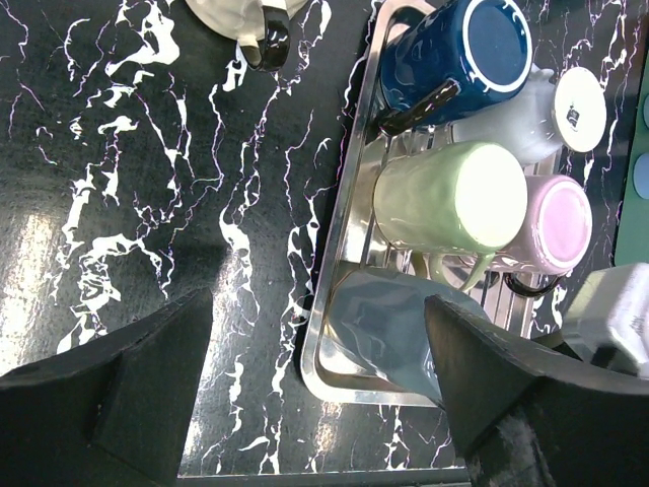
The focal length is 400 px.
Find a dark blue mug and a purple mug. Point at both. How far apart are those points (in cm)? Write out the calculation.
Dark blue mug: pixel (462, 61), depth ~ 26.8 cm
Purple mug: pixel (551, 242), depth ~ 31.4 cm
Difference in the image plane ~ 15.1 cm
Depth difference = 31.4 - 26.8 = 4.6 cm
Straight-line distance = sqrt(difference in the image plane**2 + depth difference**2) = sqrt(15.1**2 + 4.6**2) = 15.8 cm
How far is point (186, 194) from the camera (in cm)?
27.0
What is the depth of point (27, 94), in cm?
22.9
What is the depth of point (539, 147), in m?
0.322
